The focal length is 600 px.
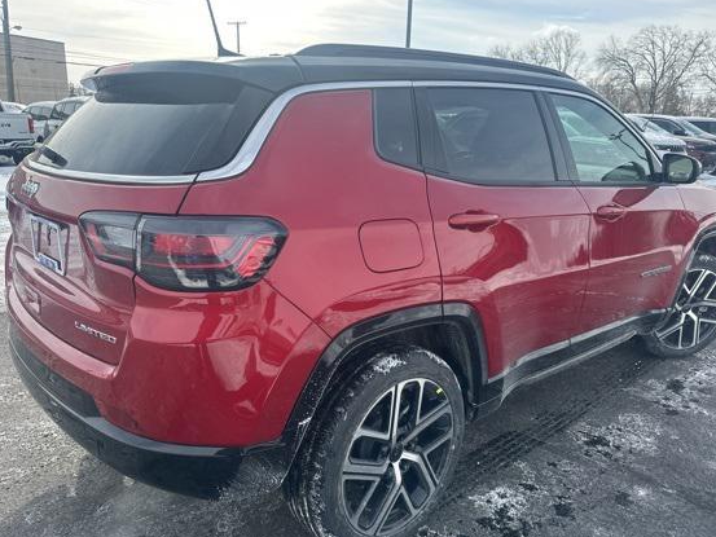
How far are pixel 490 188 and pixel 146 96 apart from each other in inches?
54.4

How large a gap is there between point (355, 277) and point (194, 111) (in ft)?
2.55

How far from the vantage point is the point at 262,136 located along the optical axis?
6.22 ft

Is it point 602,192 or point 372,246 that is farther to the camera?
point 602,192

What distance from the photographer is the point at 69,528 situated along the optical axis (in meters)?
2.41

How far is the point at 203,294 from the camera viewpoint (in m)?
1.76

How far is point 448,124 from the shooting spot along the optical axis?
246 centimetres

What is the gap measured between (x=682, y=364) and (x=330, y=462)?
3257 millimetres

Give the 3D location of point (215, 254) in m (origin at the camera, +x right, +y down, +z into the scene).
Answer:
(-0.42, -0.04, 1.76)

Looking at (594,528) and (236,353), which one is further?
(594,528)

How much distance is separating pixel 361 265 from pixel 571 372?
264cm

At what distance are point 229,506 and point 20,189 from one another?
62.2 inches

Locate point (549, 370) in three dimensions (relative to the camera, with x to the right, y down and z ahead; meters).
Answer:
(0.97, 0.52, 3.02)

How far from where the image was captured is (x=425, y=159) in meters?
2.28

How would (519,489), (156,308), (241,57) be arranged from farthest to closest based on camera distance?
1. (519,489)
2. (241,57)
3. (156,308)

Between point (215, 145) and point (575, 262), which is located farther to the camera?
point (575, 262)

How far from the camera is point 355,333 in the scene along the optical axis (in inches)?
79.6

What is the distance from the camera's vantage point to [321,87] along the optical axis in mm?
2073

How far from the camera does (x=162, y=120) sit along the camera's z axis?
2.08 metres

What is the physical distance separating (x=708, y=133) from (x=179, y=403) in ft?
77.1

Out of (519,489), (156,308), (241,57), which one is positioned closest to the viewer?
(156,308)

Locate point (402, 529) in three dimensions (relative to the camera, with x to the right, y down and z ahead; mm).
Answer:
(173, 1030, 2346)

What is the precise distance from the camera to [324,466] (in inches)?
80.9
